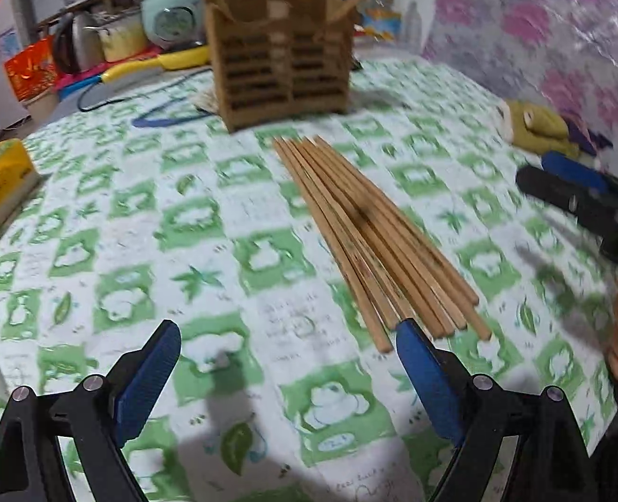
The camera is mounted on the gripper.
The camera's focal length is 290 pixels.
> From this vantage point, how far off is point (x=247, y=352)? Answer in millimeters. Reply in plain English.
The distance between the lens and point (x=247, y=352) is 135 mm.
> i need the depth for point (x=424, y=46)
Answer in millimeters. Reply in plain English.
The range from the camera to point (x=424, y=46) is 665 mm.
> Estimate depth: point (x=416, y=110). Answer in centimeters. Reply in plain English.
The camera sees point (x=416, y=110) at a depth of 33.1 cm.
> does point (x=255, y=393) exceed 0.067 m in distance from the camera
yes
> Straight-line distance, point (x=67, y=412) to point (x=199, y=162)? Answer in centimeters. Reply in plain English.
Measured in 3D, the distance from point (x=67, y=412) to point (x=199, y=162) is 22.6 cm.
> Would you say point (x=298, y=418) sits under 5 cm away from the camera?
no
